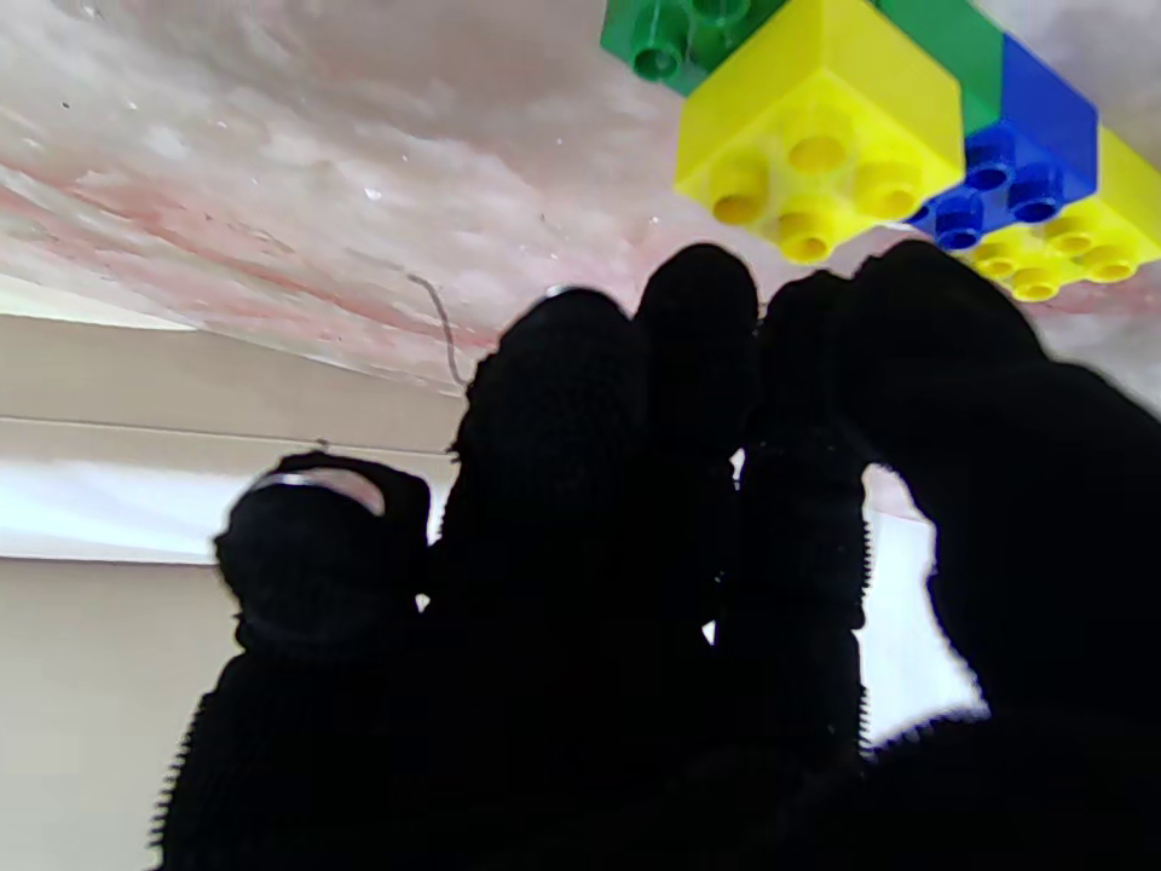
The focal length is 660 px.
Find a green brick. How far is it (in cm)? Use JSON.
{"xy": [673, 38], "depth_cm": 10.8}
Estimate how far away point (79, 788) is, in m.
0.353
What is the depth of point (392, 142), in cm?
18.8
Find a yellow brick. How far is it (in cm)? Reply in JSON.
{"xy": [822, 137], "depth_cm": 10.2}
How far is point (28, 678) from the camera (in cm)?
35.2
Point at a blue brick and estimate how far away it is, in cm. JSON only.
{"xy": [1033, 165], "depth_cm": 12.8}
